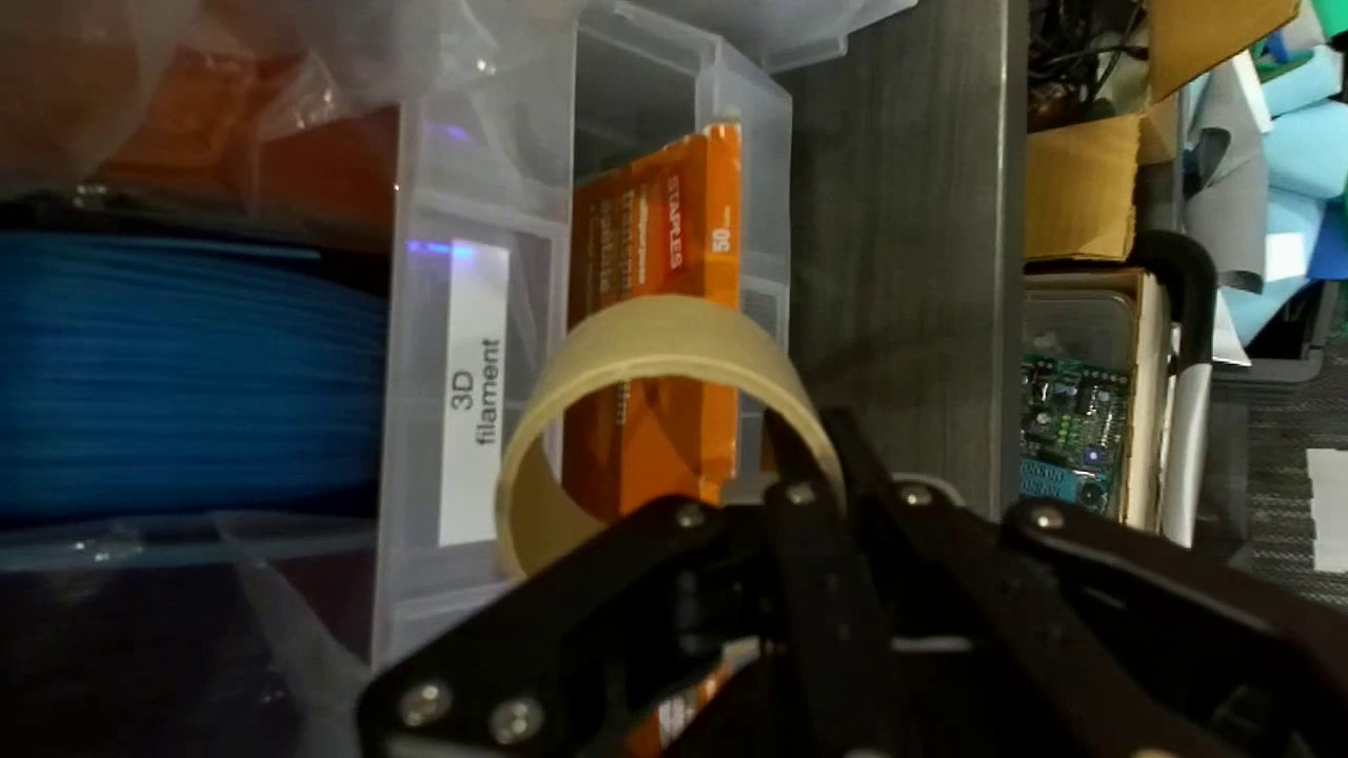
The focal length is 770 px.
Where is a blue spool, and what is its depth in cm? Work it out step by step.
Position in the image: (180, 370)
Edge pixels: (193, 238), (193, 512)
Size in the image = 512 - 238 = 274 px
Actual size: about 6.8 cm
Distance = focal length * actual size / size in the image = 770 * 6.8 / 274 = 19.1 cm
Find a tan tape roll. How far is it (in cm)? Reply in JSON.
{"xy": [675, 334], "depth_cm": 15.2}
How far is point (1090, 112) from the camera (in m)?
0.522
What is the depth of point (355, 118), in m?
0.190
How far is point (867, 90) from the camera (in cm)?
31.7
